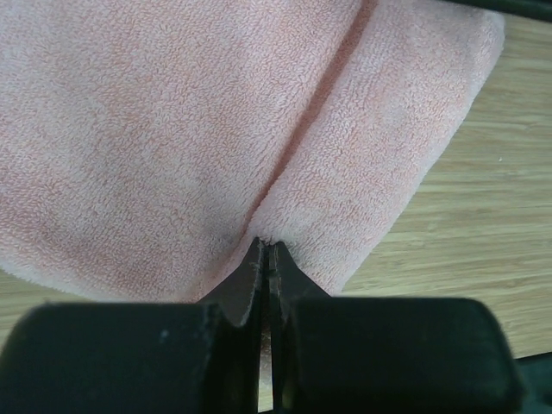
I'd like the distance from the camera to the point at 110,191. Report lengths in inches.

approximately 5.1 inches

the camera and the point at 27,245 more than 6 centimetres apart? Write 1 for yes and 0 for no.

1

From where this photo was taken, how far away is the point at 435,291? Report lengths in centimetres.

approximately 20.5 centimetres

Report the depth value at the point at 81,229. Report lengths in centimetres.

approximately 12.8 centimetres

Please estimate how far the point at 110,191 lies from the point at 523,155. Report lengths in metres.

approximately 0.222 metres

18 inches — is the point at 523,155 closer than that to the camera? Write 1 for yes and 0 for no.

1

